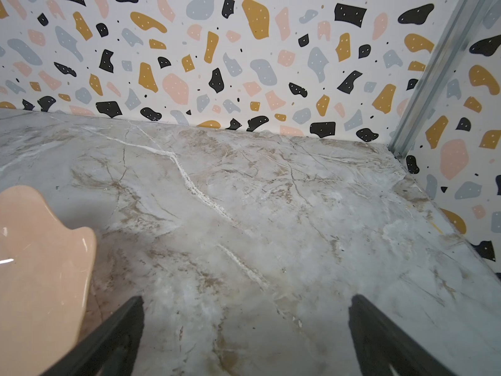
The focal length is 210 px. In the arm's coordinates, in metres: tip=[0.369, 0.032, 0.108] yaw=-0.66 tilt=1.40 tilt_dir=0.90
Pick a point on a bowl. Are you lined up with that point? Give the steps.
Bowl: at (16, 260)
Where the gripper would land if it went straight down: (237, 375)
Gap right in the picture ≈ -0.191 m
Gap up in the picture ≈ 0.065 m
Picture right, in the arm's axes = (cos(yaw), sin(yaw)) = (cos(-0.66), sin(-0.66)) = (0.790, -0.613)
Picture up, in the arm's axes = (-sin(yaw), cos(yaw)) = (0.613, 0.790)
Move = gap right × picture right + gap up × picture up = -0.191 × (0.790, -0.613) + 0.065 × (0.613, 0.790) = (-0.111, 0.168) m
Target = tip + move = (0.369, 0.032) + (-0.111, 0.168) = (0.258, 0.200) m
Length of the move = √((-0.111)² + 0.168²) = 0.201 m
Lined up (within 0.02 m)? 0.201 ≥ 0.02, so no
